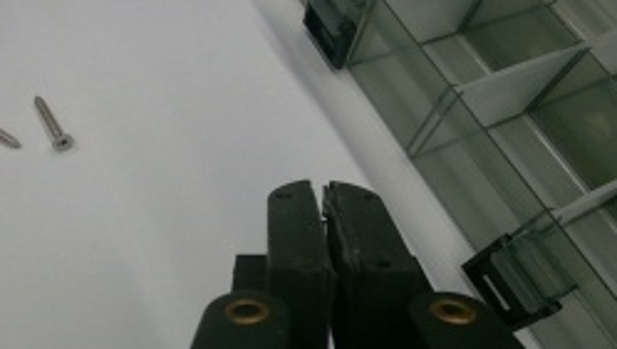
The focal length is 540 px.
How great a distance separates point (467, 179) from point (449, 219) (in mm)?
23

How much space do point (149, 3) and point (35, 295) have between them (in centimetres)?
12.8

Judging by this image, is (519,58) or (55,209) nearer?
(55,209)

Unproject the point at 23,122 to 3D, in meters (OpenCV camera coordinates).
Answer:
(-0.099, -0.018, 0.182)

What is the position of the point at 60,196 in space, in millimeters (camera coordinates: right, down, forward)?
(-81, 7, 171)

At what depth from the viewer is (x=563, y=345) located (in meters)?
0.171

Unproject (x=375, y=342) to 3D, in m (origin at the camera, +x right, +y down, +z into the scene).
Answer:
(0.010, 0.024, 0.077)

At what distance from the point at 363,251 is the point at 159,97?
14.1 cm

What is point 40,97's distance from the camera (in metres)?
0.186

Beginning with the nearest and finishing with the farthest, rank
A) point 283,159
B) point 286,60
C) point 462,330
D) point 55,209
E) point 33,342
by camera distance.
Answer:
1. point 462,330
2. point 33,342
3. point 55,209
4. point 283,159
5. point 286,60

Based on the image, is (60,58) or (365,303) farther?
(60,58)

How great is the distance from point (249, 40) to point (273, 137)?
0.158 ft

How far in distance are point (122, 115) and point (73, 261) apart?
5.8 centimetres

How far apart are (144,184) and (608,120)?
0.552ft

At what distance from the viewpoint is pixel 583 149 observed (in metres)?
0.218

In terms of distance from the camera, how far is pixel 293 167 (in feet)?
0.650

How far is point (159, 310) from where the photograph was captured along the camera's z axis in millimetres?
161

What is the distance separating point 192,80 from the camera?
20.7 centimetres

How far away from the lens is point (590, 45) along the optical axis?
206 millimetres

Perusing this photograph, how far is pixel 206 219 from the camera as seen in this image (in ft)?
0.589

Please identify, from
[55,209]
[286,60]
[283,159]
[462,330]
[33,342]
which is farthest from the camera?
[286,60]

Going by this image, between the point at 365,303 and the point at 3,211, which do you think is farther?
the point at 3,211

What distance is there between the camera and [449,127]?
0.182m
